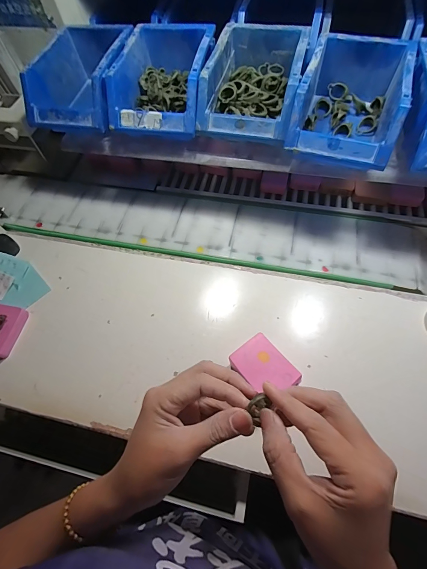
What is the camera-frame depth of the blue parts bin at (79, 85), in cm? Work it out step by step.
Edge pixels: (28, 124), (132, 27)
True span parallel to the image plane ≈ 21.8 cm
Span in pixels = √((132 − 28)² + (124 − 27)²) = 142 px
Focal length ≈ 290 px
Depth = focal length × true span ÷ span in pixels = 290 × 21.8 ÷ 142 = 44.5 cm
